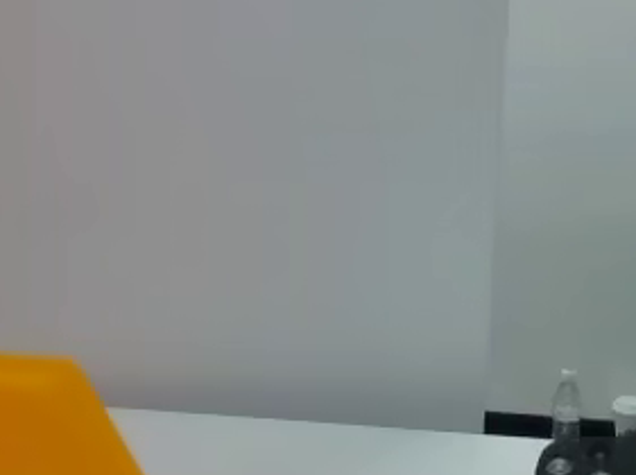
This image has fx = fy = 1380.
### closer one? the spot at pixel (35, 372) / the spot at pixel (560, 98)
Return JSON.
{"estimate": "spot at pixel (35, 372)"}

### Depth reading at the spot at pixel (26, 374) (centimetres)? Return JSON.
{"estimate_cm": 49.2}

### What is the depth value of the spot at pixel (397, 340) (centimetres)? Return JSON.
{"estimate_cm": 81.3}

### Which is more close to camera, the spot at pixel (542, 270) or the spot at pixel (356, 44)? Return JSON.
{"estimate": "spot at pixel (356, 44)"}

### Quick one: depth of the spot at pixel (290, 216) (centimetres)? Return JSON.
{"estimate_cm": 80.6}

